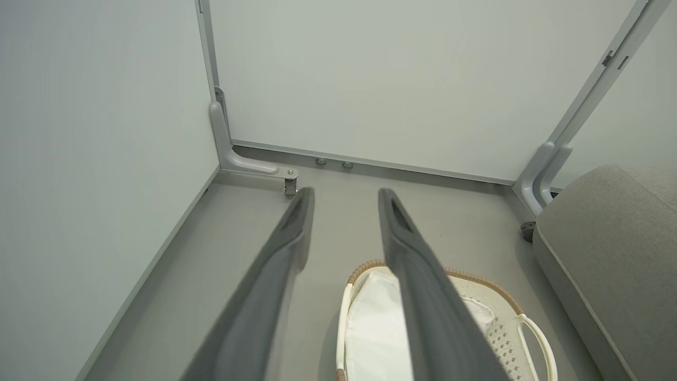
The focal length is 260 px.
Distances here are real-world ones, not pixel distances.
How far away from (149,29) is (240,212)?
17.39 inches

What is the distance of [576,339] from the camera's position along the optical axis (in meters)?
0.530

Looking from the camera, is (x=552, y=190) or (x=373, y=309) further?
(x=552, y=190)

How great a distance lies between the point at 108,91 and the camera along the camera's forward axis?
0.310m

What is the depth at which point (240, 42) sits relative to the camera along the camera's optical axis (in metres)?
0.611

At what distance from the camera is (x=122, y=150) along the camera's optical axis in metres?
0.350

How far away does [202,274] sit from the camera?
539mm

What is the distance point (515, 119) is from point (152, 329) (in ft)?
3.211

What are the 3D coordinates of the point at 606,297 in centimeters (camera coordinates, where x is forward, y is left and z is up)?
(43.7, -48.6, -21.0)

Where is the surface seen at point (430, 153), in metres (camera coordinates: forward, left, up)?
(0.786, -0.282, 0.087)

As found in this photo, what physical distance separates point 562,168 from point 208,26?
3.588 feet

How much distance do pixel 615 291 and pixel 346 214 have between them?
0.567 metres

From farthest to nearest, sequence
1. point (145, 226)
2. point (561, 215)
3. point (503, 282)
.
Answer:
1. point (503, 282)
2. point (561, 215)
3. point (145, 226)

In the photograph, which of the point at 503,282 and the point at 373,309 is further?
the point at 503,282

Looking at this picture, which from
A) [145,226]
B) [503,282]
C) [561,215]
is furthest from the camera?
[503,282]

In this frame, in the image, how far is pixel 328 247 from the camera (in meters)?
0.637

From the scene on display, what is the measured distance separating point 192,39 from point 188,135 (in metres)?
0.180

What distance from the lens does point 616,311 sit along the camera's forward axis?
1.369 feet

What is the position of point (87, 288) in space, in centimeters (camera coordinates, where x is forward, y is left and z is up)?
(31.6, 32.9, -13.9)

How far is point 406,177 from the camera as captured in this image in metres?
0.904

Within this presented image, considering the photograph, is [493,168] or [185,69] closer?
[185,69]

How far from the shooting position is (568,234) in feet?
1.752

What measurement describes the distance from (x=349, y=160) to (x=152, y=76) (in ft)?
1.795
